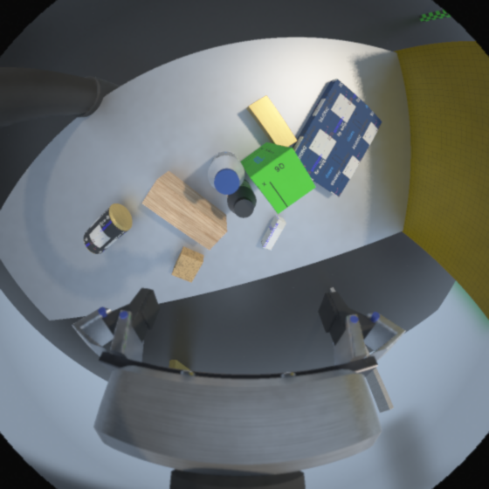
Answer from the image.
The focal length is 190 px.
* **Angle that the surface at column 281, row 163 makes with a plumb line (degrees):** 90
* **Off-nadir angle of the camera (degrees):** 33
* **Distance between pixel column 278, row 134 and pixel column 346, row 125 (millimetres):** 147
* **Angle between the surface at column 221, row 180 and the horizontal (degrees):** 1
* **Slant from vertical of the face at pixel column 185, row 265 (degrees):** 90
